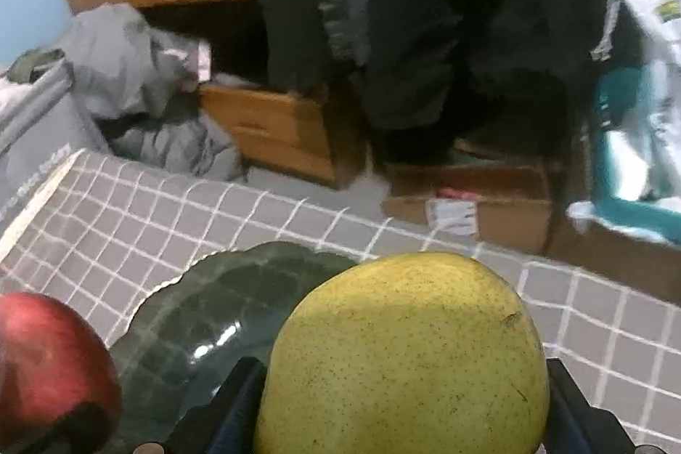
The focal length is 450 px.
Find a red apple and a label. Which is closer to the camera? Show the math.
Red apple: at (36, 363), depth ≈ 11.5 cm
Label: at (451, 216), depth ≈ 68.7 cm
Compare the depths: 11.5 < 68.7
Closer: red apple
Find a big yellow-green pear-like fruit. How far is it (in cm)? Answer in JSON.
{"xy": [403, 409], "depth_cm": 8.0}
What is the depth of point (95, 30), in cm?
61.0
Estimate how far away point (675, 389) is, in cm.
27.0
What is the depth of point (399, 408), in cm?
8.0
